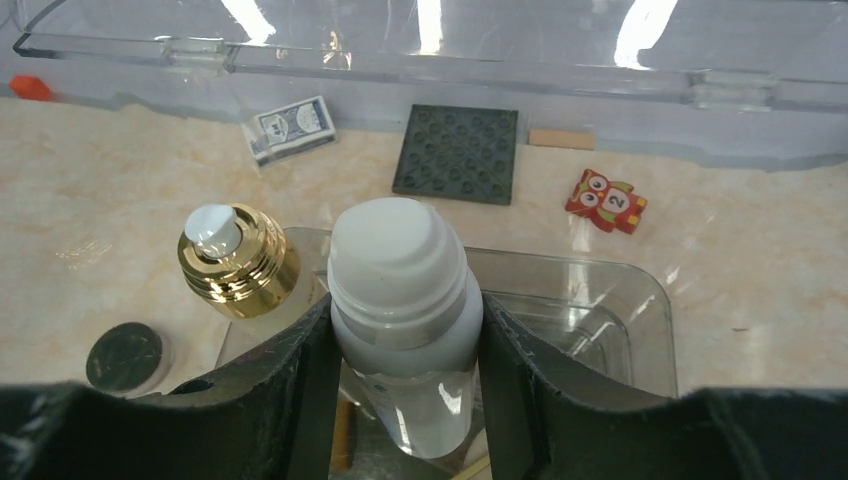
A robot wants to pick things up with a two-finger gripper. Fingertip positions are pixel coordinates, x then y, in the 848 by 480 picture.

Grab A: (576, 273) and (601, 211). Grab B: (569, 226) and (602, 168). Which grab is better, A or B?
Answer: B

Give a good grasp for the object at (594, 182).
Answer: [[581, 232], [619, 175]]

